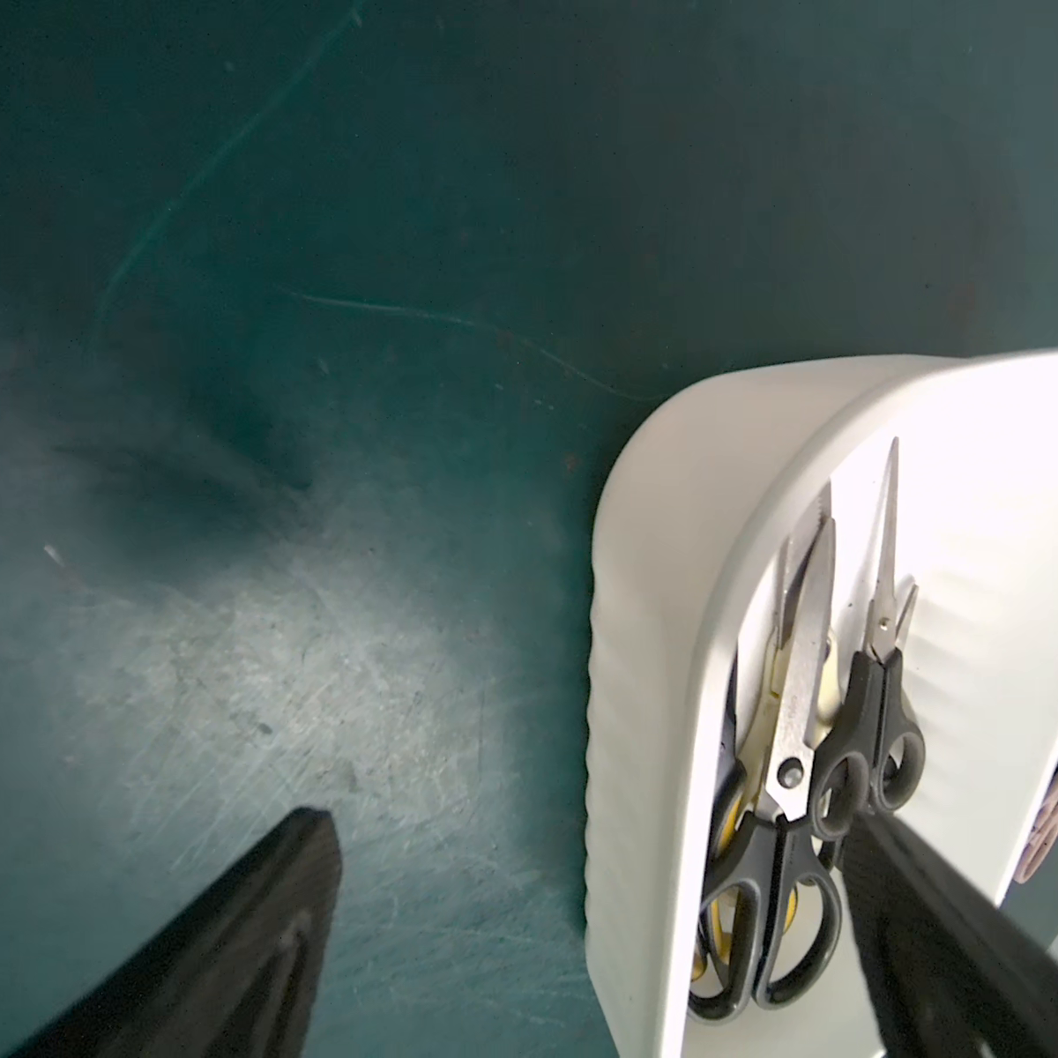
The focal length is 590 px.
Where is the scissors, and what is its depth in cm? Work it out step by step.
Location: (770, 861)
Edge pixels: (759, 1004), (822, 505)
Size in pixels = sqrt((822 - 759)^2 + (1004 - 505)^2) = 503 px
True size: about 16.6 cm
Depth = focal length * true size / size in pixels = 590 * 16.6 / 503 = 19.5 cm
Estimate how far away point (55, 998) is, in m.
0.129
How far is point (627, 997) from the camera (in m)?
0.153
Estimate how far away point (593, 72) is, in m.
0.120
